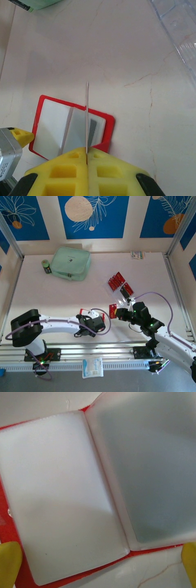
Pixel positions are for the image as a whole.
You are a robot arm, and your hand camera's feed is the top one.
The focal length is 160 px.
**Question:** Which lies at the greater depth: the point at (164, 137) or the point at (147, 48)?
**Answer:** point at (147, 48)

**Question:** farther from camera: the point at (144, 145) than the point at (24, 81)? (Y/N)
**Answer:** N

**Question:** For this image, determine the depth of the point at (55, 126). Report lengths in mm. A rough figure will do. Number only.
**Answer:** 259

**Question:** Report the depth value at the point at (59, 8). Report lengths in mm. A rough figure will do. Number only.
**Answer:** 379

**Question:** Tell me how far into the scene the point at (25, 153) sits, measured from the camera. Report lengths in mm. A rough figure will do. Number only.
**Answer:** 365

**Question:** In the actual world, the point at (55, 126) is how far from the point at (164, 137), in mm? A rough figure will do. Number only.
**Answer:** 166

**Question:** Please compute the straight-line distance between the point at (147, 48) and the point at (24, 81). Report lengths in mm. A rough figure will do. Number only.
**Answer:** 377

